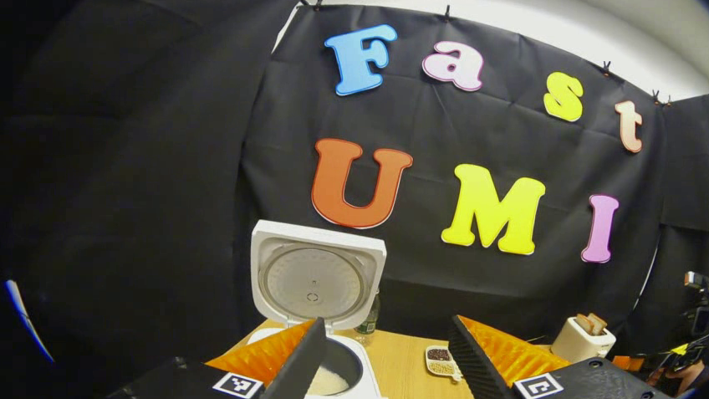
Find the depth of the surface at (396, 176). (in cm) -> The surface at (396, 176) sits 80.7 centimetres from the camera.
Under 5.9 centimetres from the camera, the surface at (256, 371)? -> Nope.
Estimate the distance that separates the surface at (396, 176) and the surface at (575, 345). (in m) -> The distance separating the surface at (396, 176) and the surface at (575, 345) is roughly 0.802 metres.
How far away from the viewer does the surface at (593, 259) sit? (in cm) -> The distance from the camera to the surface at (593, 259) is 64.1 centimetres.
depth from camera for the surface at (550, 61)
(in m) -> From the viewpoint of this photo, the surface at (550, 61) is 0.672 metres away.
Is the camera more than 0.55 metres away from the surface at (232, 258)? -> Yep.
